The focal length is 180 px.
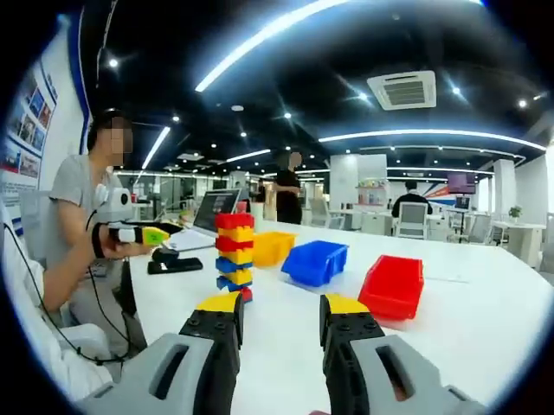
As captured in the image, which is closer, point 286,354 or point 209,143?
point 286,354

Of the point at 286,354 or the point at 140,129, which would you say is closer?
the point at 286,354

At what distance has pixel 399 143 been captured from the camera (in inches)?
154.74

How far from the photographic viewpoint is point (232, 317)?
0.074m

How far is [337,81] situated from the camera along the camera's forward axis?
214.9 cm

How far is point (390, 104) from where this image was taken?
202.8 cm

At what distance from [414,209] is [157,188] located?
6305 mm

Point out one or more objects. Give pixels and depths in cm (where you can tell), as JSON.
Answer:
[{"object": "dark phone", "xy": [173, 264], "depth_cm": 44.6}, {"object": "bins", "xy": [316, 260], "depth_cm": 53.4}, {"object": "seated person", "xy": [83, 200]}, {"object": "tower", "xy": [235, 255], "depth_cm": 29.1}]

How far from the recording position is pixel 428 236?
84.04 inches

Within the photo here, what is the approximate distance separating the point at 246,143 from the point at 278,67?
2.990 meters

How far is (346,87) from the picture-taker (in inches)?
88.77

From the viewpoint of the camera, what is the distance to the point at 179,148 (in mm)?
4600

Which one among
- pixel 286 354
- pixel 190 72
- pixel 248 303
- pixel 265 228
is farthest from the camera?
pixel 190 72

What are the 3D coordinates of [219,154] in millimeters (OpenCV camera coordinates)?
(-1799, -1601, 4950)

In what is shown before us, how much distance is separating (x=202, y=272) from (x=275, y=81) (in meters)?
2.836

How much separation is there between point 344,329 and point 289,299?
1.041 feet

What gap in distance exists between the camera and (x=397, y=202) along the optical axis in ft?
7.649

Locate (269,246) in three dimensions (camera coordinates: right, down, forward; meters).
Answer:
(-0.034, 0.114, 0.542)
